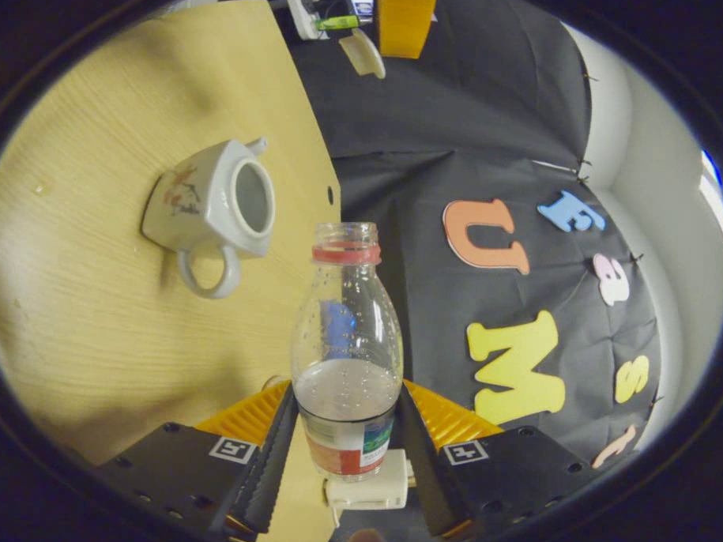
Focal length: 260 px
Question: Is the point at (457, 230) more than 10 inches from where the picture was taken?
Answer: yes

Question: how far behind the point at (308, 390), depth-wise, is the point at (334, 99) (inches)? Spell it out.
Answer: twenty-nine inches

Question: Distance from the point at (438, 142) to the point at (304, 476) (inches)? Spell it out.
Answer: forty-five inches

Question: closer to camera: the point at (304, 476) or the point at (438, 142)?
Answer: the point at (304, 476)

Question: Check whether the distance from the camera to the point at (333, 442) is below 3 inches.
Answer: no

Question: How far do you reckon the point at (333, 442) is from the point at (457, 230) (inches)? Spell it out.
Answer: thirty inches

